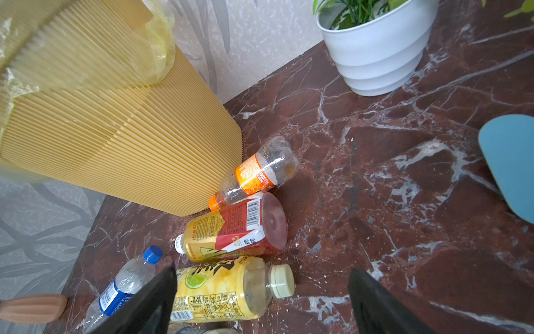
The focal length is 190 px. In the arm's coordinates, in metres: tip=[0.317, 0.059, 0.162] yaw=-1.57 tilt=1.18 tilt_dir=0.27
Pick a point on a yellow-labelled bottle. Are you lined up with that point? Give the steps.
Yellow-labelled bottle: at (227, 290)
Where the gripper would land if it went straight down: (336, 296)
Error right in the image ≈ -0.102 m
Error up in the image ≈ 0.006 m
Image right, in the arm's axes = (cos(yaw), sin(yaw)) = (cos(-1.57), sin(-1.57)) = (0.001, -1.000)
Image up, in the arm's axes = (-sin(yaw), cos(yaw)) = (1.000, 0.001)
Move = error right × image right + error up × image up = -0.102 × (0.001, -1.000) + 0.006 × (1.000, 0.001) = (0.006, 0.102) m
Goal = tip + move = (0.317, 0.059) + (0.006, 0.102) = (0.323, 0.161) m
Length of the move = √(0.006² + 0.102²) = 0.102 m
Lined up (within 0.02 m)? 0.102 ≥ 0.02, so no
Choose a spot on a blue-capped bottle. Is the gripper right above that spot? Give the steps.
Blue-capped bottle: at (136, 274)
Where the gripper would land if it went straight down: (336, 296)
Error right in the image ≈ -0.331 m
Error up in the image ≈ 0.042 m
Image right, in the arm's axes = (cos(yaw), sin(yaw)) = (cos(-1.57), sin(-1.57)) = (0.001, -1.000)
Image up, in the arm's axes = (-sin(yaw), cos(yaw)) = (1.000, 0.001)
Move = error right × image right + error up × image up = -0.331 × (0.001, -1.000) + 0.042 × (1.000, 0.001) = (0.042, 0.331) m
Goal = tip + move = (0.317, 0.059) + (0.042, 0.331) = (0.359, 0.390) m
Length of the move = √(0.042² + 0.331²) = 0.334 m
Lined up (within 0.02 m)? 0.334 ≥ 0.02, so no
